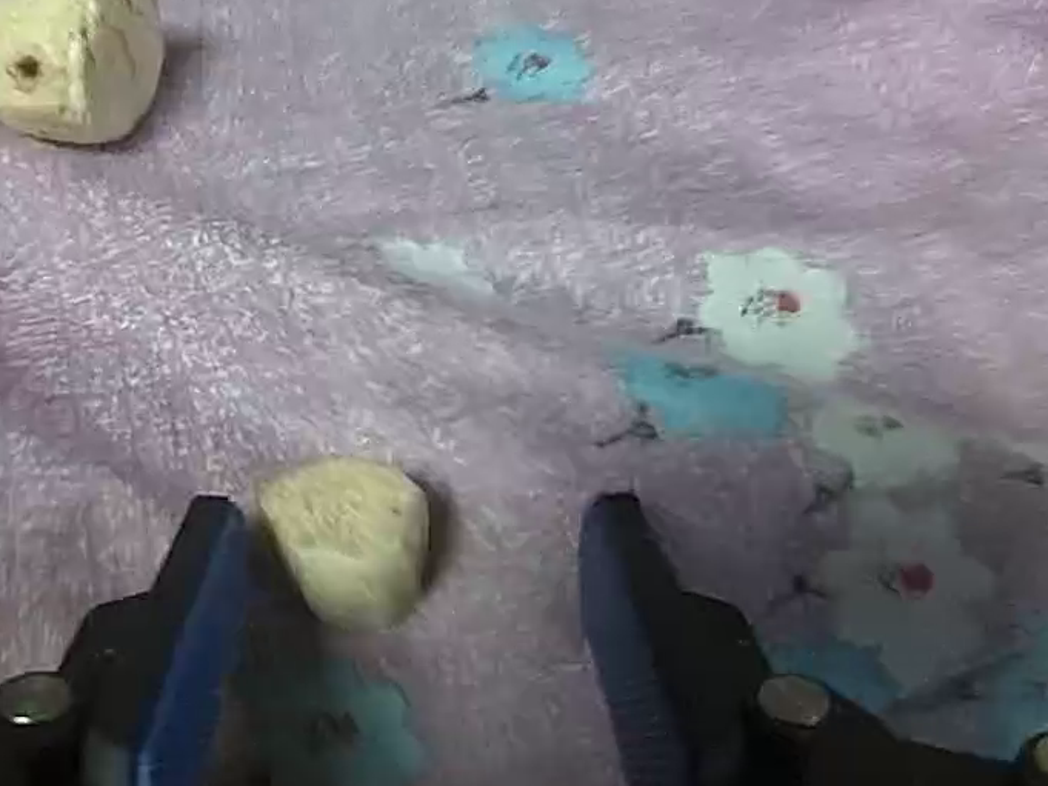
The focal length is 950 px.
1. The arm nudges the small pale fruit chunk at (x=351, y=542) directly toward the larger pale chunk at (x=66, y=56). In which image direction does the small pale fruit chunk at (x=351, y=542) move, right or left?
left
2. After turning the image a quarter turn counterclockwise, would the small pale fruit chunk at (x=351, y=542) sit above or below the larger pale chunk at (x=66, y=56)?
above
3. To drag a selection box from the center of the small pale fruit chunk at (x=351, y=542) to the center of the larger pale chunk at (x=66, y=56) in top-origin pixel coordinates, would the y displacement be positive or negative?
negative
